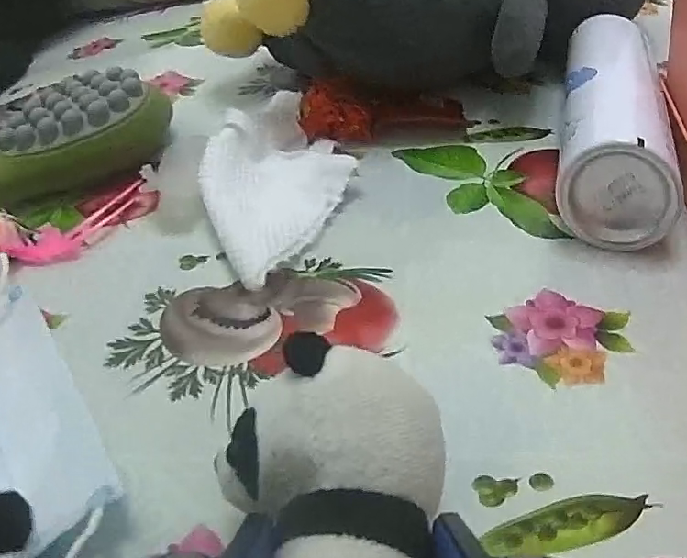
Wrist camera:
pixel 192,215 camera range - 362 millimetres.
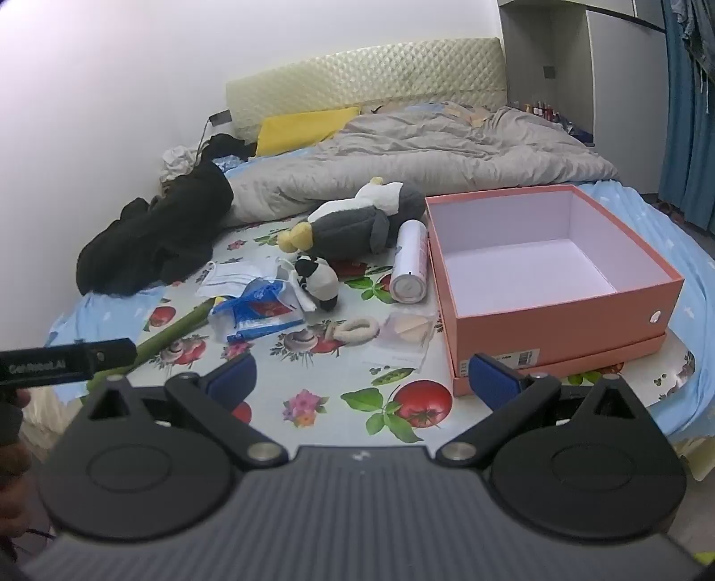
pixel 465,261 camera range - 604 millimetres.
